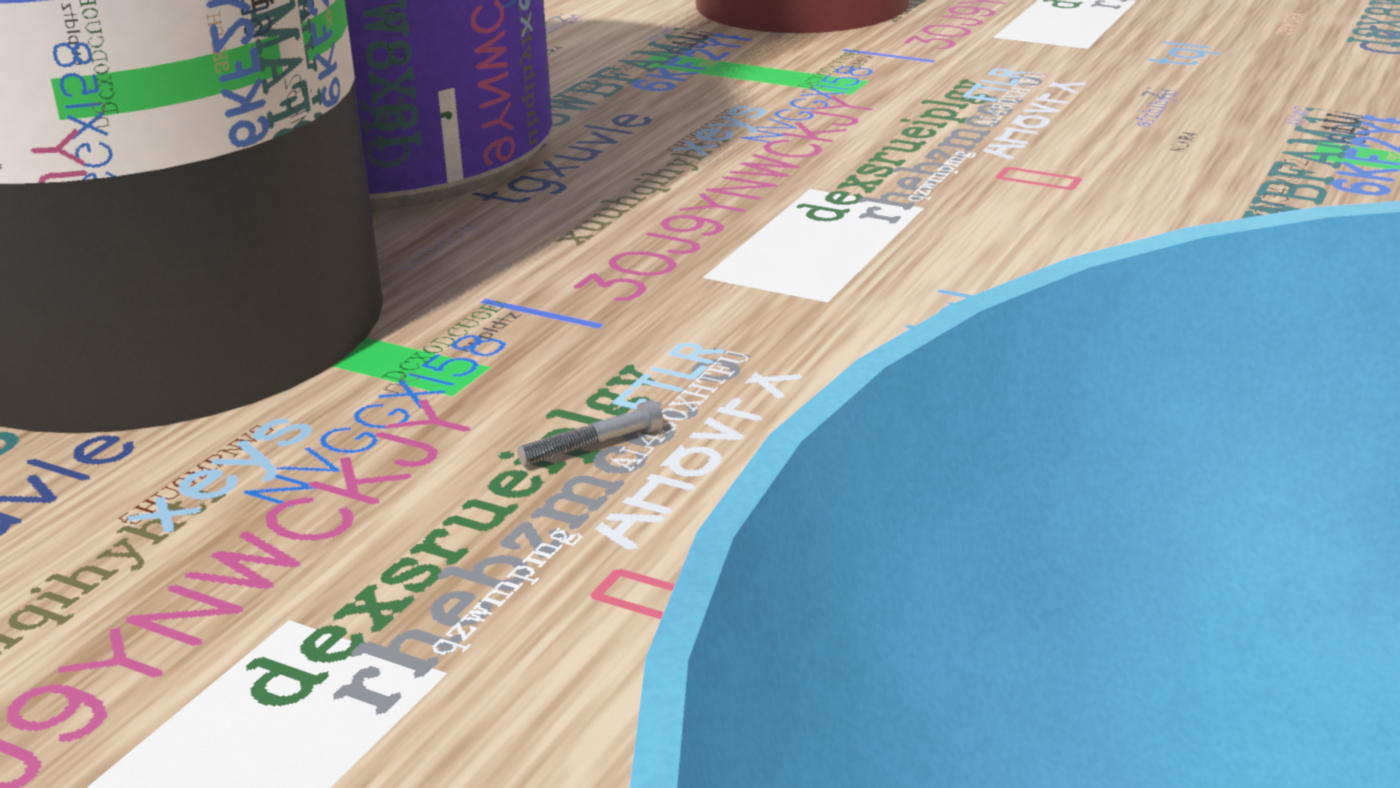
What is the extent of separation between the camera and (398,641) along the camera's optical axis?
200 millimetres

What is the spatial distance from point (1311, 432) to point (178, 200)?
0.154m

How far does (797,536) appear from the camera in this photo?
13.6cm

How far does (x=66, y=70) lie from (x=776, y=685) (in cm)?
14.6

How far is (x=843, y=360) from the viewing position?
26.1cm

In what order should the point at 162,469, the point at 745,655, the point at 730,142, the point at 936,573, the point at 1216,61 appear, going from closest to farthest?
the point at 745,655
the point at 936,573
the point at 162,469
the point at 730,142
the point at 1216,61

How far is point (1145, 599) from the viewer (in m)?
0.167

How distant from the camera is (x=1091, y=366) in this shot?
0.170 metres

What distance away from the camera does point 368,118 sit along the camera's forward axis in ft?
1.010

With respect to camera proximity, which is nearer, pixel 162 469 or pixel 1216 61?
pixel 162 469

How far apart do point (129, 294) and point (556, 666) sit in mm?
91

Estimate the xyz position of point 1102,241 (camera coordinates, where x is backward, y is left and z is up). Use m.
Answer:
(-0.299, -0.073, 0.028)

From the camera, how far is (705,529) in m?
0.129

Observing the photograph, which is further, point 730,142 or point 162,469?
point 730,142

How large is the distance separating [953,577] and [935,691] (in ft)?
0.040

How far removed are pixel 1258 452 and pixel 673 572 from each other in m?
0.074

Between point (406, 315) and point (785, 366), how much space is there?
0.067 m

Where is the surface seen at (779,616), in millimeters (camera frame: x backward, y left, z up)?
(-131, -6, -18)

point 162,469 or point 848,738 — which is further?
point 162,469

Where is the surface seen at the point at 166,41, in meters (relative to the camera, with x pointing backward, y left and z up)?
(-0.224, 0.073, 0.048)

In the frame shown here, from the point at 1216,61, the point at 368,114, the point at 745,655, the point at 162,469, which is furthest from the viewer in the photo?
the point at 1216,61

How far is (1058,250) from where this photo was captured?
0.972 feet

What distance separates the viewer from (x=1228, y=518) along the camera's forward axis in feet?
0.571
